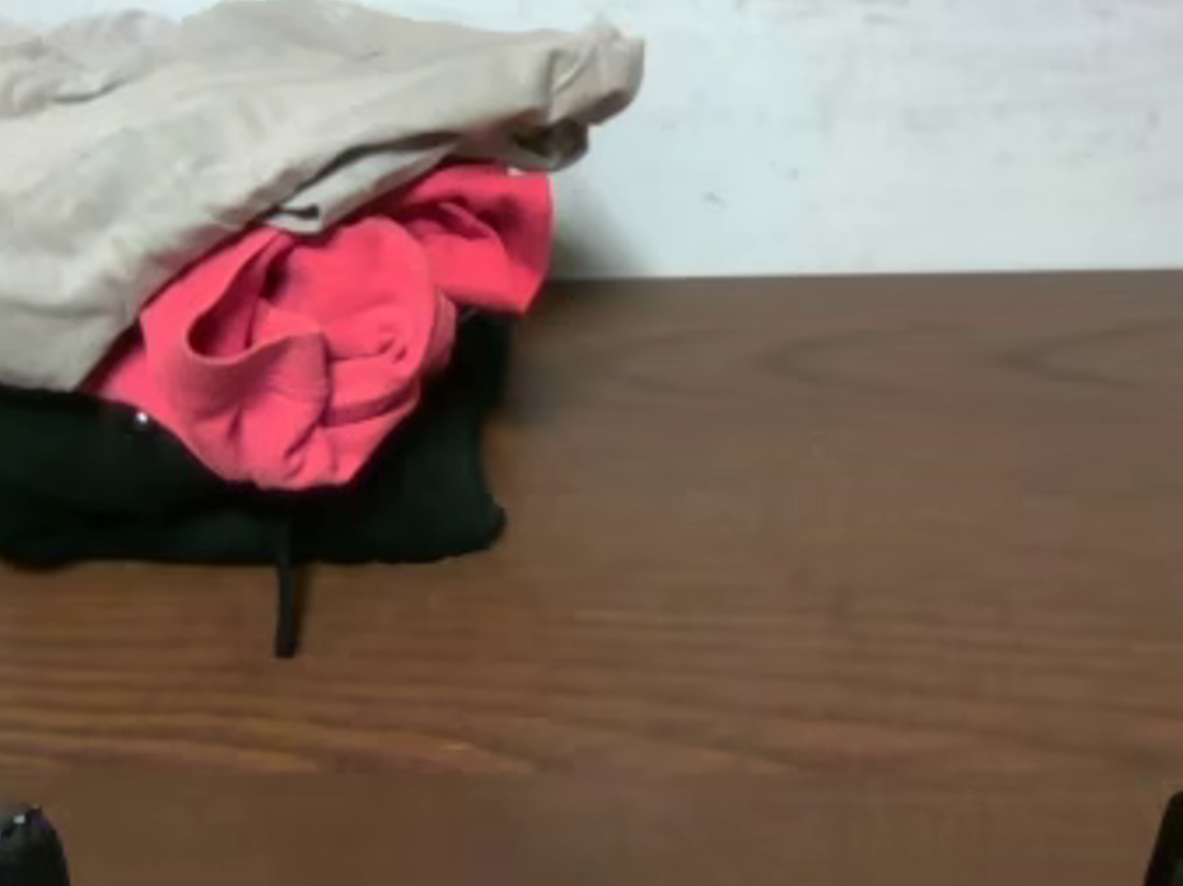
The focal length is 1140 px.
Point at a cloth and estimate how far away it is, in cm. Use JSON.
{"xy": [299, 330], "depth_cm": 34.6}
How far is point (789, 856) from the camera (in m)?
0.296
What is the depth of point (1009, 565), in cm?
39.6
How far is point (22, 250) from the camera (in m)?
0.340
